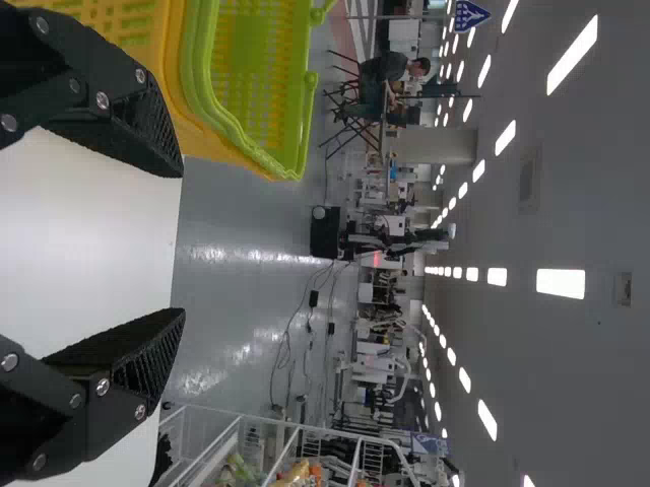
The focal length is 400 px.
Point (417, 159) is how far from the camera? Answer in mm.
8064
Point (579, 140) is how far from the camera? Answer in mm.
3914
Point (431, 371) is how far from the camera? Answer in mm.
9105
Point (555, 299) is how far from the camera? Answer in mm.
4234
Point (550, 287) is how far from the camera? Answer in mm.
4352
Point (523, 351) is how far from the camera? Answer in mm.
5047
